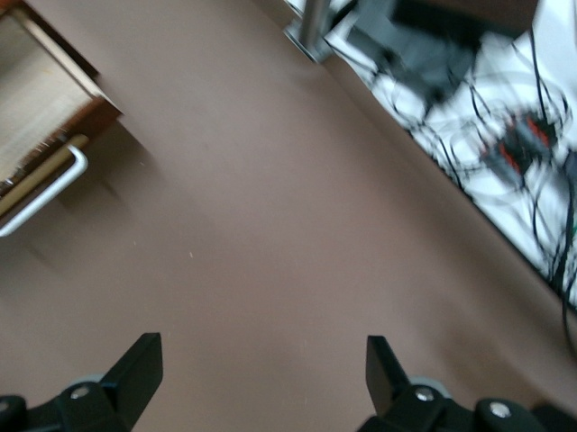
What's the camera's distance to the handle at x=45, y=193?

18.6 in

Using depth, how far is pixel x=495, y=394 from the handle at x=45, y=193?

33.5 in

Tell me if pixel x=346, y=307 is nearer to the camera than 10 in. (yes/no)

No

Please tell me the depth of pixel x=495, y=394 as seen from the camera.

26.6 in

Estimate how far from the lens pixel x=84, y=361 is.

24.0 in

